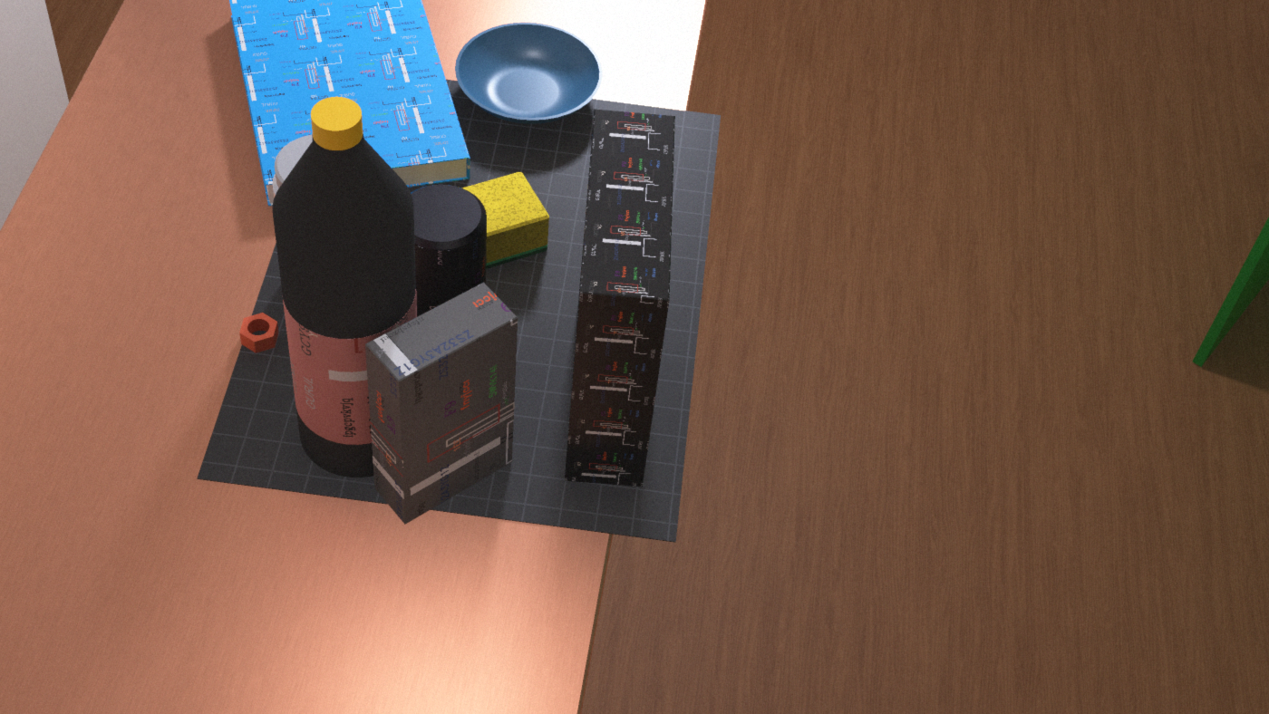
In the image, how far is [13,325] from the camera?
1.273 metres

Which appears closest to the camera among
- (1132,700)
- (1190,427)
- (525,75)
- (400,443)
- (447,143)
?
(400,443)

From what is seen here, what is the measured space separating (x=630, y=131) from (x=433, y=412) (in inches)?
9.36

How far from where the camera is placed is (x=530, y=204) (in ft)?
4.400

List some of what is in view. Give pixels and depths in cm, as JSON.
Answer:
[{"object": "box", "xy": [621, 297], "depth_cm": 106.5}]

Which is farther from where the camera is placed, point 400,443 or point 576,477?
point 576,477

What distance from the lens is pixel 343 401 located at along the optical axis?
114.0 centimetres

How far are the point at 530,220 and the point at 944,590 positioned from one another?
2.994 ft

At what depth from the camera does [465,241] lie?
1.202 meters

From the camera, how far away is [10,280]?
130.2cm

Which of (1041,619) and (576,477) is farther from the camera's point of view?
(1041,619)

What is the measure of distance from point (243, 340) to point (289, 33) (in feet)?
1.107

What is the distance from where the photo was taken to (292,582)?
1150 millimetres

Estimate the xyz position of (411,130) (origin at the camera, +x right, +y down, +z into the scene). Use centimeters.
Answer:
(-18.7, -19.0, 140.7)

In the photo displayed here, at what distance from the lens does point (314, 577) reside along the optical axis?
1154mm

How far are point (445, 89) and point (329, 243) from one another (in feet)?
1.468

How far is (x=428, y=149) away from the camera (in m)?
1.394

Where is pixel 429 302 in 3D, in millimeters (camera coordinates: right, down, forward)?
(-152, -41, 1241)
